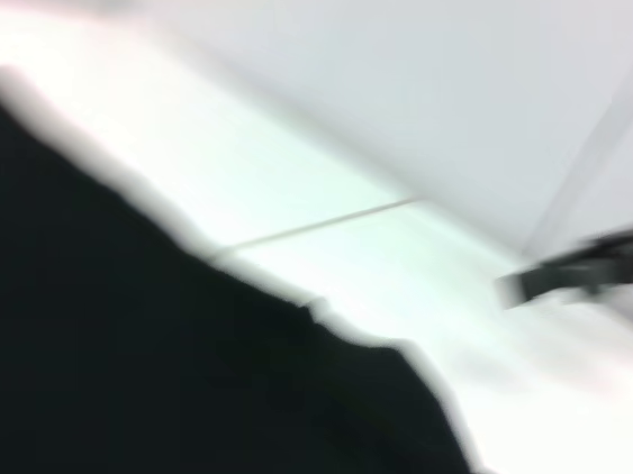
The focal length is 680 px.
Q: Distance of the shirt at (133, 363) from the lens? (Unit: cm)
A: 40.2
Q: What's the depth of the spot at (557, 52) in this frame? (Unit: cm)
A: 77.2
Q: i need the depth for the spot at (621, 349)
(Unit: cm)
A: 70.2
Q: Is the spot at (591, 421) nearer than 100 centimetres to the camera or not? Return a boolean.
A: True
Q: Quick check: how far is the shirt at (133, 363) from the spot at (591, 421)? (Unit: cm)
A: 36.4
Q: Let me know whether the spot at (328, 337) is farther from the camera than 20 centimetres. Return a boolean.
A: True
